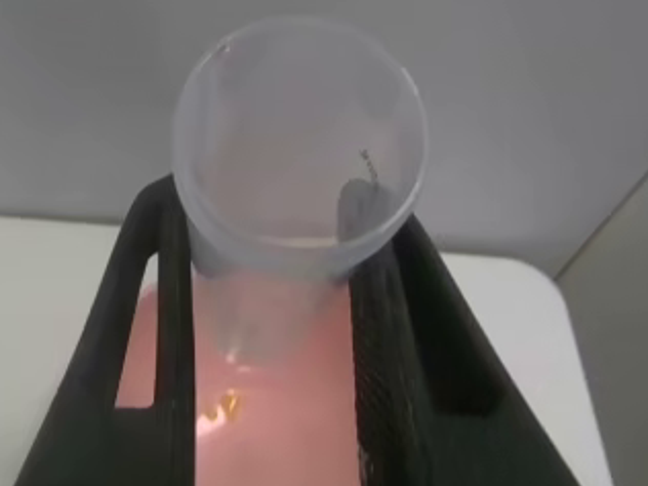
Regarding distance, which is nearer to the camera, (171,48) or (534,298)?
(171,48)

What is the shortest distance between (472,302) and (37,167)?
0.807 feet

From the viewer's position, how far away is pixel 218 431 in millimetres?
299

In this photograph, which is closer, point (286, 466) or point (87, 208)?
point (286, 466)

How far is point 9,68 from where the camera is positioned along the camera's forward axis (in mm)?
274

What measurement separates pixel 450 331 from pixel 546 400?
11.39 inches

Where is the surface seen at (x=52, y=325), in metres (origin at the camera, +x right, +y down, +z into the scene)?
(-0.140, 0.043, 0.329)

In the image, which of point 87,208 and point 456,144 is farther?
point 87,208

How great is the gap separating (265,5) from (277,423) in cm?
18.1

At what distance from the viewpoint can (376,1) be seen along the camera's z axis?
0.852 ft

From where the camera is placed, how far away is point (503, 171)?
0.347m

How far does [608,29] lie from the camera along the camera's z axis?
278 millimetres

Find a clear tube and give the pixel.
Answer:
(300, 183)

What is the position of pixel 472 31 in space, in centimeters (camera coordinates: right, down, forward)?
(5.8, -8.4, 27.5)

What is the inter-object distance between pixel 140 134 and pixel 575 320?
0.322 metres

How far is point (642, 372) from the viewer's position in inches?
21.82

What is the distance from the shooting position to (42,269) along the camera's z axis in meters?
0.346

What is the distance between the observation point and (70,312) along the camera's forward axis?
335mm
